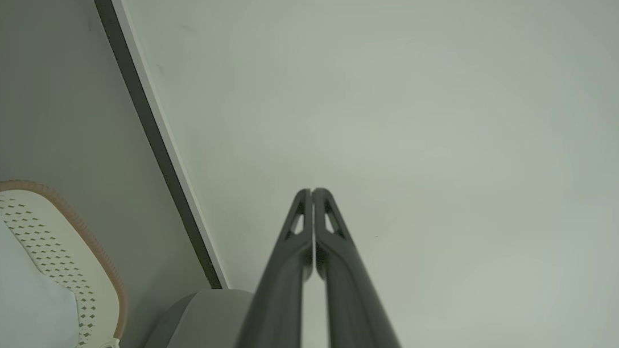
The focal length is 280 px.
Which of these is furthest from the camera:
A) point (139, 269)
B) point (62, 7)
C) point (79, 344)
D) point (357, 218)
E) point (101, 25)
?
point (357, 218)

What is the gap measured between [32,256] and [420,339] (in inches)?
47.45

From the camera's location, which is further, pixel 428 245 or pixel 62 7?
pixel 428 245

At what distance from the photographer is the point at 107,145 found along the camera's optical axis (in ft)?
1.96

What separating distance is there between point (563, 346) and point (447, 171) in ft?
3.24

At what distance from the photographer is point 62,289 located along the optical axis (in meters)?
0.42

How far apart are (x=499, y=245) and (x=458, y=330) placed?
431 mm

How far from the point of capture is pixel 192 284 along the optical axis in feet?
2.89

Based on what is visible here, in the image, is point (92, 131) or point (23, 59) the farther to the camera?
point (92, 131)

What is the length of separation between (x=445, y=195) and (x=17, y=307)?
2.869 feet

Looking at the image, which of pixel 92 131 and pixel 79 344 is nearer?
pixel 79 344

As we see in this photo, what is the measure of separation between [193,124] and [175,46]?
7.21 inches

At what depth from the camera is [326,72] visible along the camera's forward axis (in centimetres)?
61.4

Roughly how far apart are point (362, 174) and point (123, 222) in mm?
590

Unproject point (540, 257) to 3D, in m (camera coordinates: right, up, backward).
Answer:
(0.701, -0.254, -0.815)

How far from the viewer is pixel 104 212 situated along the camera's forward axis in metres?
0.58

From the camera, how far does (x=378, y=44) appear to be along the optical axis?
1.899ft

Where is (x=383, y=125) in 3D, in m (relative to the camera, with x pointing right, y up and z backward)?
(0.178, 0.116, -0.663)

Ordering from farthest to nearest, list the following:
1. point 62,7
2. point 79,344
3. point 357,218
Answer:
point 357,218 → point 62,7 → point 79,344

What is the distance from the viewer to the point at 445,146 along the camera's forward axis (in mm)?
676

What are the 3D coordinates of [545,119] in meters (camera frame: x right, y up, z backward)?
(0.540, 0.125, -0.619)

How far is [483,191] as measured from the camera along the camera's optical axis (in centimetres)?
72.6

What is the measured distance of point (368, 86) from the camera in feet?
2.04
